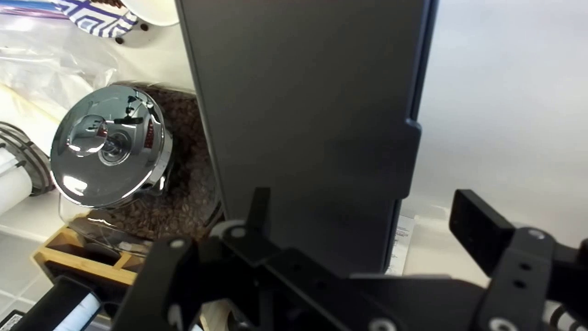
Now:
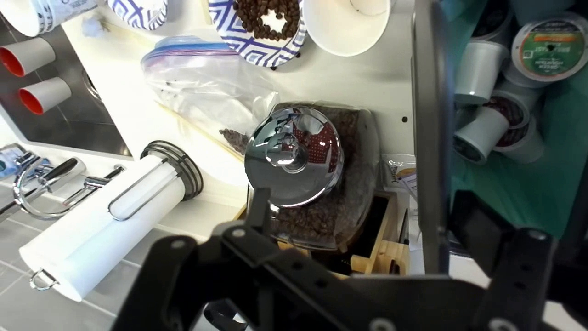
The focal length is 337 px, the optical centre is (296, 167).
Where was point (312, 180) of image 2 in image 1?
[130, 175]
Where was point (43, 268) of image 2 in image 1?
out of view
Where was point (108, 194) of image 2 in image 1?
out of view
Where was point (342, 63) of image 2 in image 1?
hidden
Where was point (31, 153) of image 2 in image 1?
out of view
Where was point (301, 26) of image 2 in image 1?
out of view
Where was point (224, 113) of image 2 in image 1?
[67, 92]
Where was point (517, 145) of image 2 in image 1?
hidden
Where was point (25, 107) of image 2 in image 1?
out of view
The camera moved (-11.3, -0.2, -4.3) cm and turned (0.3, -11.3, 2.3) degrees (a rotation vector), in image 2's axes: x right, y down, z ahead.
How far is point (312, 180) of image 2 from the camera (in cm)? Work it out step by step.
Same point in image 1: (130, 175)
Lens distortion: small
Corrected for the turn = (130, 175) rotated by (-0.3, 11.3, -2.3) degrees = (207, 181)
Disparity in x = 207 - 312 = -105 px
Pixels from centre = 207 - 296 = -89 px
Depth = (focal length × move right - pixels from centre × move ahead) / disparity = (337 × (-11.3) - (-89) × (-4.3)) / (-105) = (-3808.1 - 382.7) / (-105) = -4190.8 / (-105) = 39.9 cm
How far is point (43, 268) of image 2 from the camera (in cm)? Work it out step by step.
Same point in image 1: out of view, so can't triangulate
Depth by eye ≈ 57.4 cm
